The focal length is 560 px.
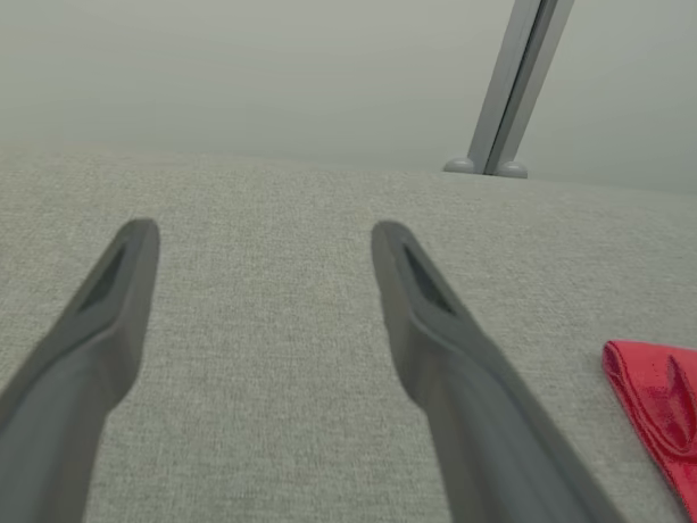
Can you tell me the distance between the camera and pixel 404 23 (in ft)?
2.016

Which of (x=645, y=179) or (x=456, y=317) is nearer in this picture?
(x=456, y=317)

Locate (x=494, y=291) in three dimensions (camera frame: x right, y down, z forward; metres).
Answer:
(0.073, 0.015, 0.298)

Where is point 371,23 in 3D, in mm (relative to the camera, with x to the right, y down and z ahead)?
(26, -269, 611)

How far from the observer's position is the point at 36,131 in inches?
25.70

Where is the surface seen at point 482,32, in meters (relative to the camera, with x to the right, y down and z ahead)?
(0.152, -0.261, 0.631)

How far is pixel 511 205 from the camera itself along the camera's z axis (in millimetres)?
385

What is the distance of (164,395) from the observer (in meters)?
0.214

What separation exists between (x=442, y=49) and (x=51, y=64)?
0.463 meters

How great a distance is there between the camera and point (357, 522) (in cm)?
19.0

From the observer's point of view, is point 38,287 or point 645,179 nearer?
point 38,287

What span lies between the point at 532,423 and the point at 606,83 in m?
0.717

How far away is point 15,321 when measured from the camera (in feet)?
0.752

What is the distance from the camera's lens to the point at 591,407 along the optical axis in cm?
24.5

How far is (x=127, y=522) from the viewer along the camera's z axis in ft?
0.579

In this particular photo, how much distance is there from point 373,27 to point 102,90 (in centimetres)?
33.3

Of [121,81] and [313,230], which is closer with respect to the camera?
[313,230]

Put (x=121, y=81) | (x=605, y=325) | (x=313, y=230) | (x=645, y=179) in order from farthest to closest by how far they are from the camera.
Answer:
(x=645, y=179)
(x=121, y=81)
(x=313, y=230)
(x=605, y=325)

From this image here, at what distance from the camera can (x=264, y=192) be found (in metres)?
0.352

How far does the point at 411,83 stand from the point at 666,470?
1.719 feet

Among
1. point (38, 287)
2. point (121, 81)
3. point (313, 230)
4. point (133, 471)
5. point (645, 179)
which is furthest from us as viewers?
point (645, 179)

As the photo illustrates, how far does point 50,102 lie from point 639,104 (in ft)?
2.385

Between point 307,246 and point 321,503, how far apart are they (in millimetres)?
144
